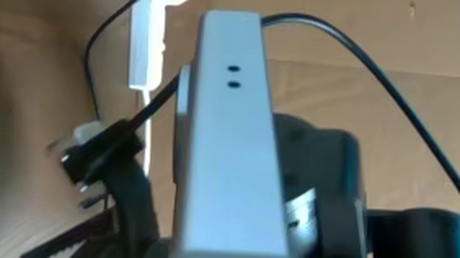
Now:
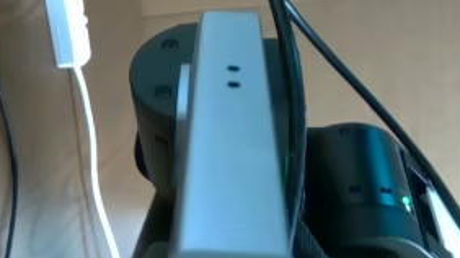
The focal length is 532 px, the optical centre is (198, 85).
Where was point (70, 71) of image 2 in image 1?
[139, 93]
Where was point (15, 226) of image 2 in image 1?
hidden
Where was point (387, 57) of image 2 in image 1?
[447, 141]
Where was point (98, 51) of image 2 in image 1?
[166, 79]
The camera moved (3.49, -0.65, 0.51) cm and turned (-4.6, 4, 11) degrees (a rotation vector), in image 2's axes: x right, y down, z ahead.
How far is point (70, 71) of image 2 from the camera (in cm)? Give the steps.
Match in image 1: (139, 93)
Lens distortion: small
With the camera's turn undone = (139, 93) rotated by (4.6, -4, -11) degrees = (100, 65)
Shift in x = 100 − 70 = 30 px
Pixels from centre = 100 − 198 = -98 px
Depth = (focal length × move right − pixels from centre × move ahead) ÷ shift = (532 × 3.49 − (-98) × 0.51) ÷ 30 = (1856.68 − (-49.98)) ÷ 30 = 1906.66 ÷ 30 = 63.6 cm
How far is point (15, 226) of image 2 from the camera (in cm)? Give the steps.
Match in image 1: hidden, so can't triangulate
Estimated depth ≈ 48.4 cm
